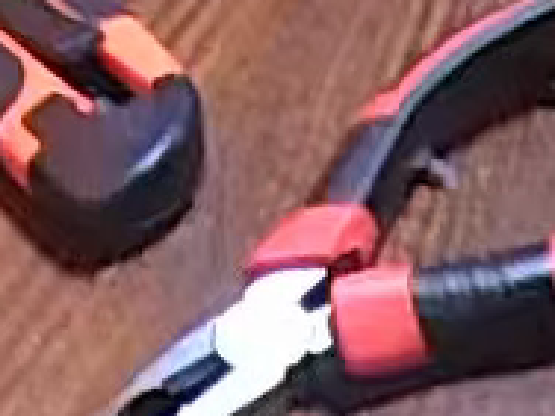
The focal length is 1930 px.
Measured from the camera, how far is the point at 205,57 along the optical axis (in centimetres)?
39.7

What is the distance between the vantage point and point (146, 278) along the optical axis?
34.9cm

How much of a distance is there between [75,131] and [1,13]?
0.044 metres

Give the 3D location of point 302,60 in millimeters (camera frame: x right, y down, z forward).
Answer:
(5, -30, 397)

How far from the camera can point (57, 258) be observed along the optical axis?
35.5 centimetres

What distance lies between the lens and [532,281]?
1.063ft

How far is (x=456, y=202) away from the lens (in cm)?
36.0

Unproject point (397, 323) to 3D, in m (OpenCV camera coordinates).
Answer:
(0.019, 0.019, 0.319)

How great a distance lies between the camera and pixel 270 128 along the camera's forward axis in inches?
14.96

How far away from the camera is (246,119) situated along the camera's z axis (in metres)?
0.382

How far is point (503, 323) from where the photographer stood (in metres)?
0.324

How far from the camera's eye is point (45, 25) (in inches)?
15.02

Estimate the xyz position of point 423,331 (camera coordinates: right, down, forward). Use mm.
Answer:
(24, 20, 320)
